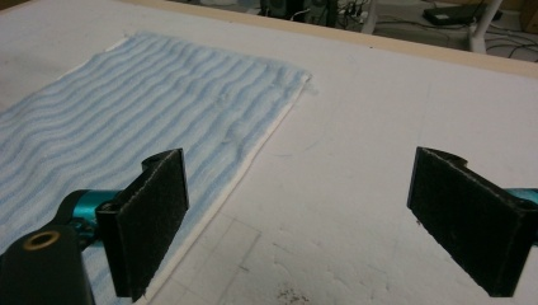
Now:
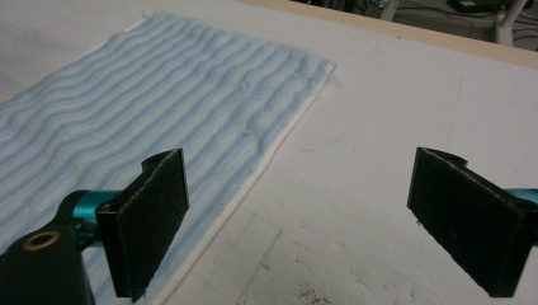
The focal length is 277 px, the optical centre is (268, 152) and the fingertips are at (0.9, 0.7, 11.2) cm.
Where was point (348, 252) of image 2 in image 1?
[325, 250]
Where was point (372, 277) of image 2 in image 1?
[349, 273]
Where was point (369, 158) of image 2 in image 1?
[345, 160]
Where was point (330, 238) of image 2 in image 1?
[308, 238]
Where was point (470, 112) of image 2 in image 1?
[439, 114]
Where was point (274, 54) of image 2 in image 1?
[252, 66]
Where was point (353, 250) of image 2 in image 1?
[330, 249]
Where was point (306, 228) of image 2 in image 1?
[284, 229]
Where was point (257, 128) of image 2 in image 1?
[235, 136]
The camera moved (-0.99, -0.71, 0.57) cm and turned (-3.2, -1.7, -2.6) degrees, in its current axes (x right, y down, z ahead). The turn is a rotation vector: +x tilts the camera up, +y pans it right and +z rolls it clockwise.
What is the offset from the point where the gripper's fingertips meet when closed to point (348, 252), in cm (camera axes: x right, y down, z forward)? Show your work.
Match in image 1: (325, 250)
Lens distortion: small
With the camera's turn undone = (325, 250) rotated by (3.2, 1.7, 2.6) degrees = (328, 236)
Shift in x = 328 - 348 = -20 px
Pixels from centre = 328 - 268 = 60 px
Depth = (focal length × move right - pixels from centre × move ahead) / shift = (277 × (-0.99) - 60 × 0.57) / (-20) = (-274.23 - 34.2) / (-20) = -308.43 / (-20) = 15.4 cm
Right of the camera = (x - centre x) × depth / focal length = (348 - 268) × 15.4 / 277 = 4.4 cm
Down from the camera = (y - centre y) × depth / focal length = (252 - 152) × 15.4 / 277 = 5.6 cm
Offset = (right, down, depth) - fingertips = (4.4, 5.6, 15.4) - (0.9, 0.7, 11.2) = (3.5, 4.9, 4.2) cm
If I closed now, would that point be between the fingertips? no
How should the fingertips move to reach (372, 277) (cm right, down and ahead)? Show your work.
Match in image 1: (349, 273)
Lens distortion: small
With the camera's turn undone = (349, 273) rotated by (3.2, 1.7, 2.6) degrees = (351, 260)
Shift in x = 351 - 372 = -21 px
Pixels from centre = 351 - 268 = 83 px
Depth = (focal length × move right - pixels from centre × move ahead) / shift = (277 × (-0.99) - 83 × 0.57) / (-21) = (-274.23 - 47.31) / (-21) = -321.54 / (-21) = 15.3 cm
Right of the camera = (x - centre x) × depth / focal length = (372 - 268) × 15.3 / 277 = 5.7 cm
Down from the camera = (y - centre y) × depth / focal length = (277 - 152) × 15.3 / 277 = 6.9 cm
Offset = (right, down, depth) - fingertips = (5.7, 6.9, 15.3) - (0.9, 0.7, 11.2) = (4.8, 6.2, 4.1) cm
If I closed now, would that point be between the fingertips? no
